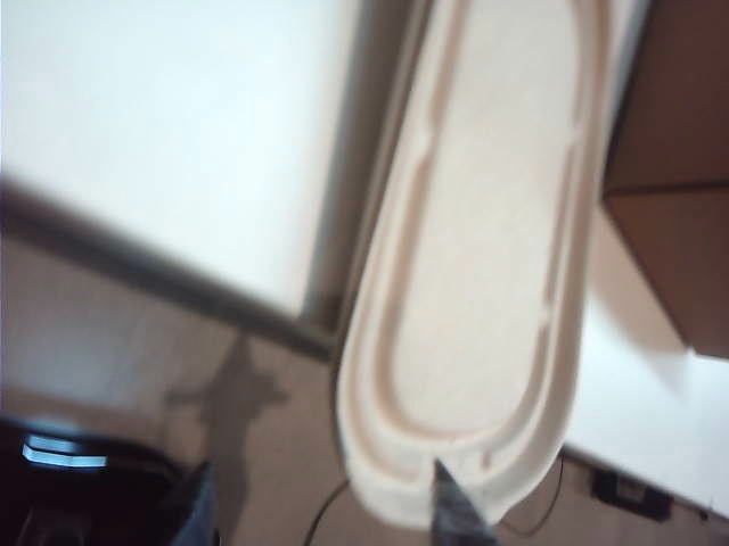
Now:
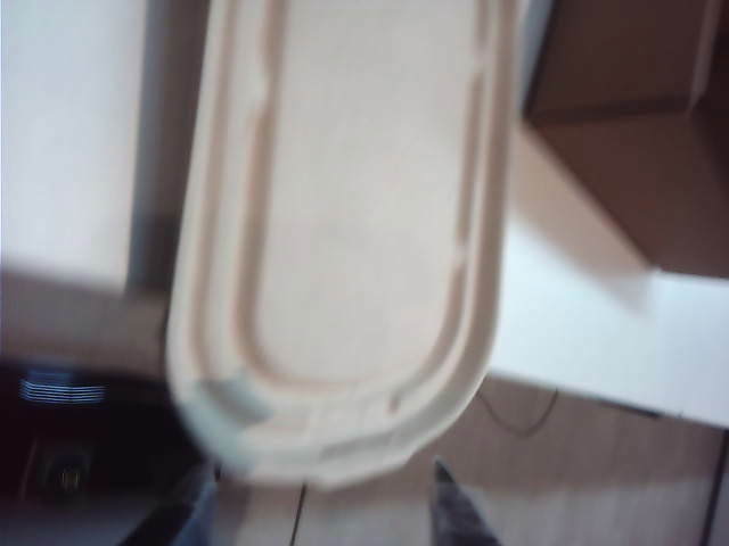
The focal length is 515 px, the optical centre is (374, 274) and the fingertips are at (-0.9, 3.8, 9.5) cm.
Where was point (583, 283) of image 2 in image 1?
[633, 358]
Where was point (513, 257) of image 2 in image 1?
[590, 323]
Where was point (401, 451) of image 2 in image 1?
[494, 509]
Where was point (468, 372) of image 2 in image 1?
[549, 435]
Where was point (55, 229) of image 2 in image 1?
[259, 257]
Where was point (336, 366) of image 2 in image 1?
[443, 416]
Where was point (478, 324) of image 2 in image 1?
[557, 388]
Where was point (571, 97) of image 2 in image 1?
[641, 176]
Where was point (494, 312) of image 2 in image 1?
[574, 375]
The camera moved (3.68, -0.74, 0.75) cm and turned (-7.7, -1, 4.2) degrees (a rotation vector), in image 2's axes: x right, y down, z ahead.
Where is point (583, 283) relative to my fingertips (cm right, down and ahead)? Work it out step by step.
Match in image 1: (633, 358)
Lens distortion: small
With the camera's turn undone = (633, 358) rotated by (7.7, 1, -4.2) degrees = (645, 269)
Shift in x = 645 - 583 = 62 px
Pixels from centre = 645 - 374 = 271 px
Depth = (focal length * move right - pixels from centre * move ahead) / shift = (515 * 3.68 - 271 * 0.75) / 62 = (1895.2 - 203.25) / 62 = 1691.95 / 62 = 27.3 cm
Right of the camera = (x - centre x) * depth / focal length = (583 - 374) * 27.3 / 515 = 11.1 cm
Down from the camera = (y - centre y) * depth / focal length = (283 - 274) * 27.3 / 515 = 0.5 cm
Offset = (right, down, depth) - fingertips = (11.1, 0.5, 27.3) - (-0.9, 3.8, 9.5) = (12.0, -3.3, 17.8) cm
Would the fingertips close on that exact spot? no
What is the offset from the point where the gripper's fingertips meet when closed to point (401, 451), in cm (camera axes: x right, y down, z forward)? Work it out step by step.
Match in image 1: (494, 509)
Lens distortion: small
With the camera's turn undone = (494, 509) rotated by (7.7, 1, -4.2) degrees = (511, 422)
Shift in x = 511 - 401 = 110 px
Pixels from centre = 511 - 374 = 137 px
Depth = (focal length * move right - pixels from centre * move ahead) / shift = (515 * 3.68 - 137 * 0.75) / 110 = (1895.2 - 102.75) / 110 = 1792.45 / 110 = 16.3 cm
Right of the camera = (x - centre x) * depth / focal length = (401 - 374) * 16.3 / 515 = 0.9 cm
Down from the camera = (y - centre y) * depth / focal length = (451 - 274) * 16.3 / 515 = 5.6 cm
Offset = (right, down, depth) - fingertips = (0.9, 5.6, 16.3) - (-0.9, 3.8, 9.5) = (1.8, 1.8, 6.8) cm
Would the fingertips close on that exact spot? no
